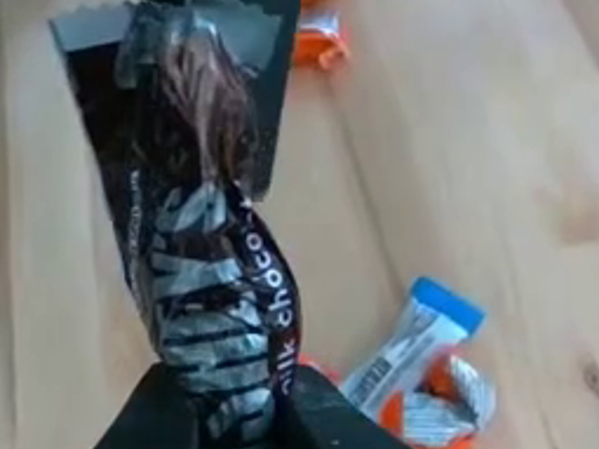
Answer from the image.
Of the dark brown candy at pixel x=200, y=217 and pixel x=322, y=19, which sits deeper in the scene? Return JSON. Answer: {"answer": "pixel x=322, y=19"}
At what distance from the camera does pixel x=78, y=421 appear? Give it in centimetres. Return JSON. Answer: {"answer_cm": 33.4}
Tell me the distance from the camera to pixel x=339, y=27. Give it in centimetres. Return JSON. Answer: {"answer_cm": 46.5}
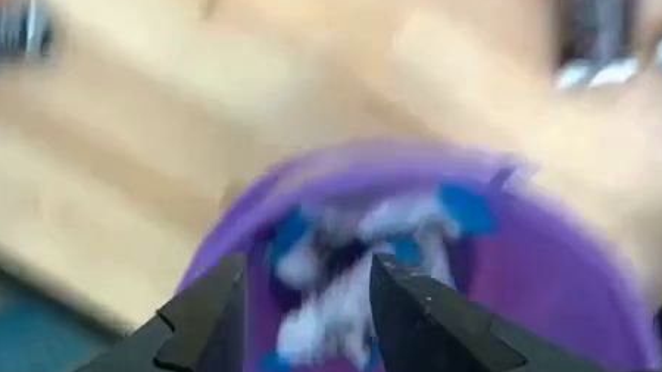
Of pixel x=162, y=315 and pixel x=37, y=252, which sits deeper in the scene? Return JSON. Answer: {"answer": "pixel x=37, y=252"}
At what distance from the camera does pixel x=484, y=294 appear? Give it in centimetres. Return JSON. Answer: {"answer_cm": 23.8}
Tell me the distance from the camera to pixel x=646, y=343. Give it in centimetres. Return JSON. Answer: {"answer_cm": 13.6}
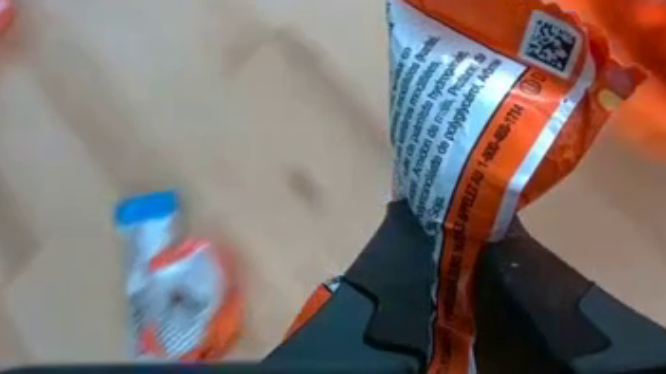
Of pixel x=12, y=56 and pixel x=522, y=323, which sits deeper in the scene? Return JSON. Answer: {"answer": "pixel x=12, y=56"}
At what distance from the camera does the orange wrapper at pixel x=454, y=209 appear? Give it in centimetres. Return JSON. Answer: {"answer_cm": 8.6}
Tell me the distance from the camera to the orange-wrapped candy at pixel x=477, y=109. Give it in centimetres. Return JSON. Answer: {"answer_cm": 8.3}
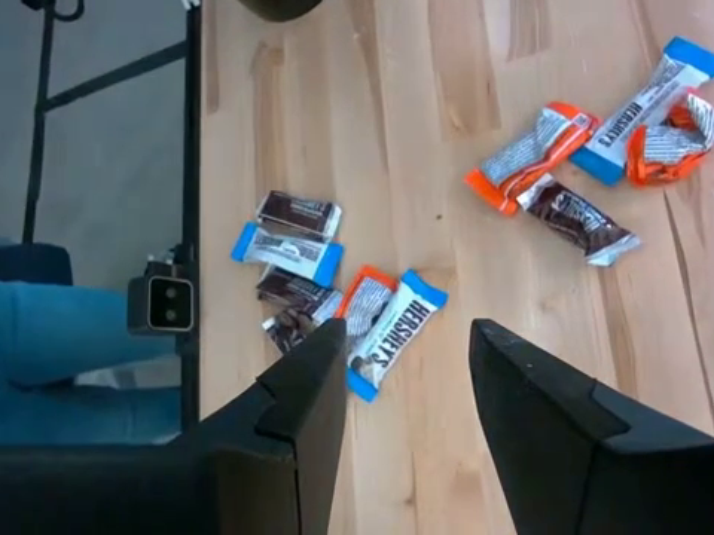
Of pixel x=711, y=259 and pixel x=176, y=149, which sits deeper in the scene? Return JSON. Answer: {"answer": "pixel x=176, y=149"}
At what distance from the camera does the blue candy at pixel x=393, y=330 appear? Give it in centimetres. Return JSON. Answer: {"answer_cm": 32.7}
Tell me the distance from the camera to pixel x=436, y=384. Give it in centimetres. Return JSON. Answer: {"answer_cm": 32.3}
